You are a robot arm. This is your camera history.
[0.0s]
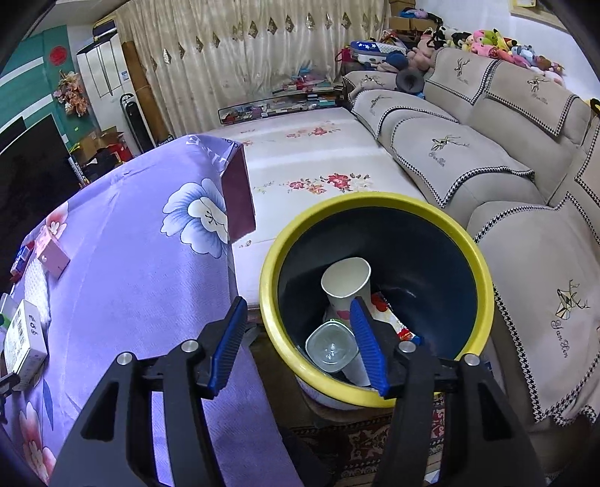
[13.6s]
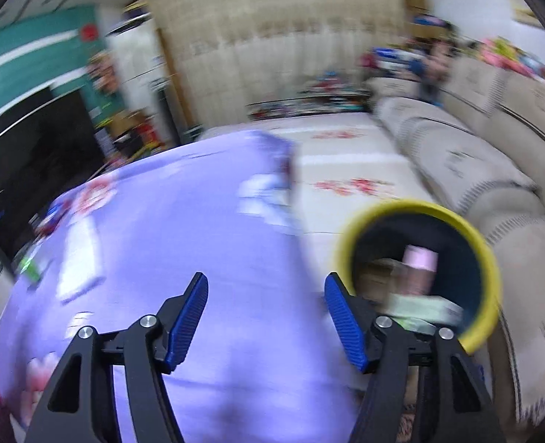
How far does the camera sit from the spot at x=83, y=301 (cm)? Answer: 19.6 cm
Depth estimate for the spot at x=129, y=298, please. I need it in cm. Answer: 19.6 cm
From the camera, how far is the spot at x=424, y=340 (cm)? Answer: 6.4 cm
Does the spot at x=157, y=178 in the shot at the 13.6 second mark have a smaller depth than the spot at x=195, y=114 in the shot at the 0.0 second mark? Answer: yes
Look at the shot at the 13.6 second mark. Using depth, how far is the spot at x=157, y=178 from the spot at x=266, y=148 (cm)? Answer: 20.9 cm
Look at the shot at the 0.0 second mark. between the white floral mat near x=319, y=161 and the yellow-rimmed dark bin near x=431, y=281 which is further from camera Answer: the white floral mat
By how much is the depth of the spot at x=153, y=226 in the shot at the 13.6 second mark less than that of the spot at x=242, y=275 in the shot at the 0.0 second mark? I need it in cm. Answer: 51.0 cm
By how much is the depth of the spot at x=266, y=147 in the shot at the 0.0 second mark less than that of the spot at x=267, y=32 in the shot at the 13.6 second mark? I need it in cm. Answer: 40.1 cm
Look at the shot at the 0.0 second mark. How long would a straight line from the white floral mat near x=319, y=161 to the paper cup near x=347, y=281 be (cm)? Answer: 109.8 cm
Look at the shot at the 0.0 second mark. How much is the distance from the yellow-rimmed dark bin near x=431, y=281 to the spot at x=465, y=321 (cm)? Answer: 8.9 cm
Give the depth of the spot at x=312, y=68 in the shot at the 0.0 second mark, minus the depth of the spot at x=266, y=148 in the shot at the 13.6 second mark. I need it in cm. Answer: 163.5 cm
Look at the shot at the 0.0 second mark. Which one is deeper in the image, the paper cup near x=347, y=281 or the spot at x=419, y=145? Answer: the spot at x=419, y=145
